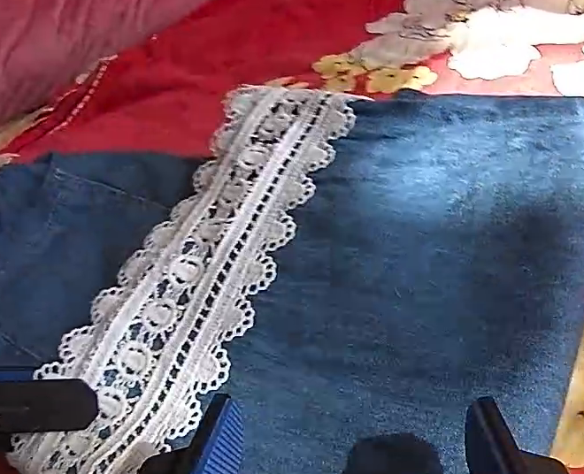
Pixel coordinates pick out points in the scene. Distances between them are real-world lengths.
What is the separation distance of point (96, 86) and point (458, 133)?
1.381 feet

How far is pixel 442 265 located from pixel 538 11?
258 mm

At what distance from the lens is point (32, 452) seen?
0.174 meters

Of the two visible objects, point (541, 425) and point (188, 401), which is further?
point (188, 401)

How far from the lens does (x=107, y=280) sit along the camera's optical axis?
255 millimetres

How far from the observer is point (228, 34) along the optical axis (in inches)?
18.38

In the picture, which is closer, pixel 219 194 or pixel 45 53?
pixel 219 194

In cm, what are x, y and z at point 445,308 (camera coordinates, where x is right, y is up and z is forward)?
(5.0, -2.3, 17.3)

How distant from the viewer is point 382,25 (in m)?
0.389

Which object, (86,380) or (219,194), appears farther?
(219,194)

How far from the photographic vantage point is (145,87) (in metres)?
0.467

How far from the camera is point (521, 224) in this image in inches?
7.17

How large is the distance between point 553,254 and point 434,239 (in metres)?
0.045

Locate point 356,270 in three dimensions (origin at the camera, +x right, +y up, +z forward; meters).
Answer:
(0.023, -0.012, 0.196)

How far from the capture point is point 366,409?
0.528ft

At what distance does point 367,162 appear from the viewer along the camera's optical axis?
22.3 cm

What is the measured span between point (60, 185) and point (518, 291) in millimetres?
248

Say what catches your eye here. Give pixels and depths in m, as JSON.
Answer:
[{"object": "folded denim", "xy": [411, 312], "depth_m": 0.177}]
